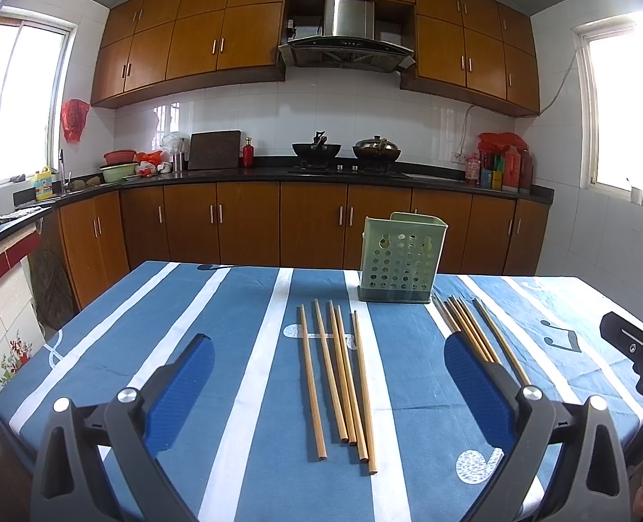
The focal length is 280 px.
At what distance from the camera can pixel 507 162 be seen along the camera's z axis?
1626 mm

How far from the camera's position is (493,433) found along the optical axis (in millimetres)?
63

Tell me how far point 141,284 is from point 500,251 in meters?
1.978

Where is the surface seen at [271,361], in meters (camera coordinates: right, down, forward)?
(-0.061, 0.120, 0.312)

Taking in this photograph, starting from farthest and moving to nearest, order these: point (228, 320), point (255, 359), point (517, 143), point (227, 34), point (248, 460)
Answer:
1. point (517, 143)
2. point (227, 34)
3. point (228, 320)
4. point (255, 359)
5. point (248, 460)

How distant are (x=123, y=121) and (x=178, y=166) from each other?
875mm

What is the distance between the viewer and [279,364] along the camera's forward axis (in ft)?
1.013

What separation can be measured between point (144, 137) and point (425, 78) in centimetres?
226.5

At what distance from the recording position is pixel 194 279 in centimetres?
50.8

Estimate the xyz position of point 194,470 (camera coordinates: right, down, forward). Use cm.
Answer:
(-10.9, 17.5, 16.4)

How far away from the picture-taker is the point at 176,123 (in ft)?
6.067

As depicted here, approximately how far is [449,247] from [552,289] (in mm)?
1148

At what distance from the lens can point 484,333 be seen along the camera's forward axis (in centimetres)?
35.8

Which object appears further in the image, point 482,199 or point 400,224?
point 482,199

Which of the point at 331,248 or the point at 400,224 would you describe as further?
the point at 331,248

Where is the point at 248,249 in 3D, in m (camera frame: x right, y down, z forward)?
(-0.441, -0.070, 1.624)

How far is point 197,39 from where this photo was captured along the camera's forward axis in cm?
129.7

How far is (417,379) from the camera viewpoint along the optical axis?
0.937ft

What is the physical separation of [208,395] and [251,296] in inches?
8.97

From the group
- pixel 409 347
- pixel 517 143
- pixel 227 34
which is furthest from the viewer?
pixel 517 143

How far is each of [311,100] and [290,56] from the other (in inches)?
15.63

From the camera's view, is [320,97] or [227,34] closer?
[227,34]

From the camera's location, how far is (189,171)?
1.784 m
